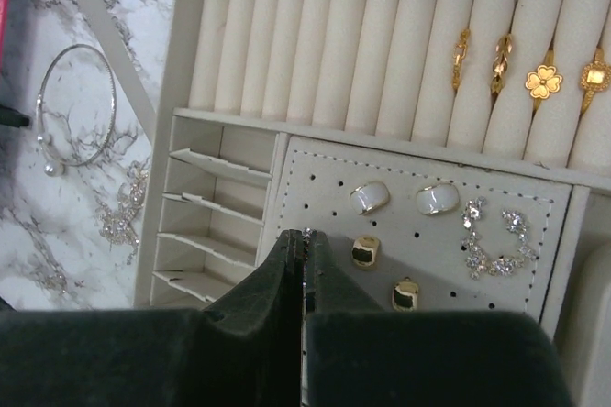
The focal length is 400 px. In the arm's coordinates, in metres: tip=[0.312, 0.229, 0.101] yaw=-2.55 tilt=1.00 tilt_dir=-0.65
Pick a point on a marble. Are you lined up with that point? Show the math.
Marble: at (26, 237)
Where the gripper would land, going straight down: (317, 238)
Offset right in the image ≈ -0.371 m
Offset up in the image ≈ -0.014 m
Image right, in the arm's axes = (cos(yaw), sin(yaw)) = (cos(-2.55), sin(-2.55)) = (-0.830, -0.558)
Image up, in the arm's axes = (-sin(yaw), cos(yaw)) = (0.558, -0.830)
Move = offset right × image right + offset up × image up = -0.371 × (-0.830, -0.558) + (-0.014) × (0.558, -0.830) = (0.300, 0.219) m
Target = tip + move = (0.312, 0.229) + (0.300, 0.219) = (0.612, 0.448) m
Distance to move = √(0.300² + 0.219²) = 0.371 m
Lined up (within 0.02 m)? 0.371 ≥ 0.02, so no
